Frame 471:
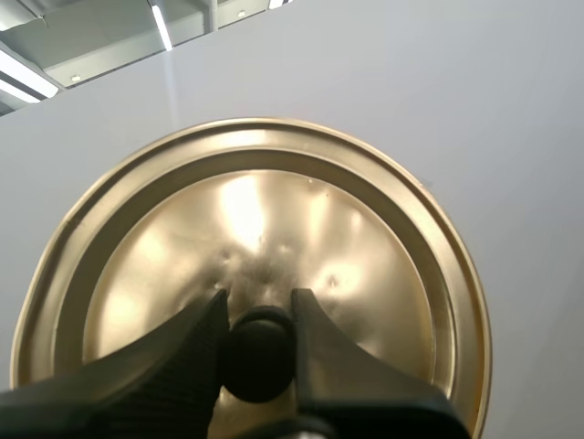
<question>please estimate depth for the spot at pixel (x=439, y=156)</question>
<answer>31.8 cm</answer>
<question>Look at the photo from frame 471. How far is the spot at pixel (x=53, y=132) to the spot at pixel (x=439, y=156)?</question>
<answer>33.9 cm</answer>
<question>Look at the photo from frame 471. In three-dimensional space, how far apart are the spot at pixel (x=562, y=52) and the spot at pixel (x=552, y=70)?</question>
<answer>2.3 cm</answer>
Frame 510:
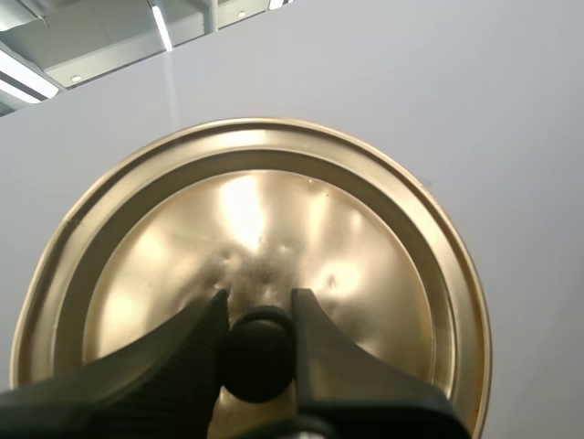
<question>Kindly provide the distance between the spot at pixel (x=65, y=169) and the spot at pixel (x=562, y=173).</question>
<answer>52.5 cm</answer>
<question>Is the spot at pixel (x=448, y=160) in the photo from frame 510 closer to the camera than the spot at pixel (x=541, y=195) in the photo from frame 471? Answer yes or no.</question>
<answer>no</answer>
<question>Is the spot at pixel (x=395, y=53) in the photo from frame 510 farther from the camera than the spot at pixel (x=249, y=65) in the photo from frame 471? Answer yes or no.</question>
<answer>yes</answer>
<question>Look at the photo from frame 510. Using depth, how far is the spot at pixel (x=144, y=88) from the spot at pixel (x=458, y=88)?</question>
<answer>32.6 cm</answer>
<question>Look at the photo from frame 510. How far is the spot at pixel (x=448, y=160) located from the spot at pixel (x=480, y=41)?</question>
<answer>13.8 cm</answer>
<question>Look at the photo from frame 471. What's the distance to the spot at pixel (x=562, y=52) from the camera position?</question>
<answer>34.1 cm</answer>
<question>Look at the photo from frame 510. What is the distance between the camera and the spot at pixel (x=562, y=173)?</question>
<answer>40.2 cm</answer>
